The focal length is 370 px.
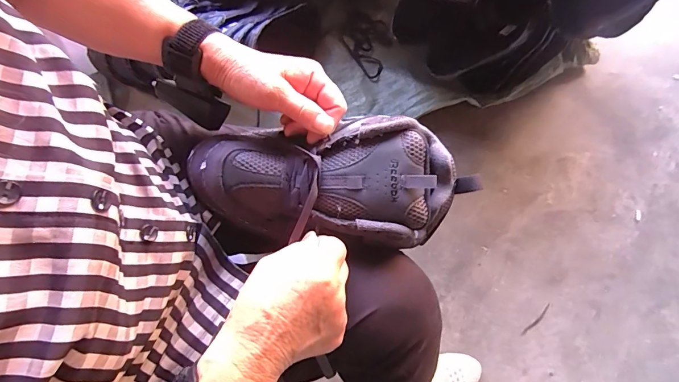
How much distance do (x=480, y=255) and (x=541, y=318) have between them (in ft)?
0.542

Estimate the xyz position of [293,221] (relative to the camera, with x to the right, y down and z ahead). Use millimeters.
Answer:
(-44, 29, 347)

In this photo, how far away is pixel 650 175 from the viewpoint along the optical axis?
0.812m

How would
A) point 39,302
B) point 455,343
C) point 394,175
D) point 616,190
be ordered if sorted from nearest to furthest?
point 39,302 < point 394,175 < point 455,343 < point 616,190

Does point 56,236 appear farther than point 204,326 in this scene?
No

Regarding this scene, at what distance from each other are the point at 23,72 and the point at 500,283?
77.4cm

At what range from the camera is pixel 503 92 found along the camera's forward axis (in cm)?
80.8

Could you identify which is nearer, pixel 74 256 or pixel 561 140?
pixel 74 256

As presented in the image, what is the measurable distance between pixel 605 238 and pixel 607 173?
15.2 cm

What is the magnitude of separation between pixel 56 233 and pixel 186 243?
0.112 metres

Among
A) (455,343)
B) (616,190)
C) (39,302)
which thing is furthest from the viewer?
(616,190)

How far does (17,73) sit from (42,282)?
0.117 metres

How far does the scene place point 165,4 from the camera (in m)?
0.326

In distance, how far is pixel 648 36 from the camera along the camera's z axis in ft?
3.047

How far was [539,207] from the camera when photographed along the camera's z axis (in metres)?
0.783

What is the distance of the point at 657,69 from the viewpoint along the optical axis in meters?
0.891

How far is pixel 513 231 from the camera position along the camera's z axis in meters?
0.773

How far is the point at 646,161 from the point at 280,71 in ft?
2.918

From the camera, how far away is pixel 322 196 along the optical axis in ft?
1.060

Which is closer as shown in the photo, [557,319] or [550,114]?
[557,319]

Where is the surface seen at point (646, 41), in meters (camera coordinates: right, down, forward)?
(0.774, -0.376, 0.926)

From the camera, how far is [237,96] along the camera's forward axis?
0.342 metres

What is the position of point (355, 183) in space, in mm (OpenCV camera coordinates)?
(13, -6, 315)
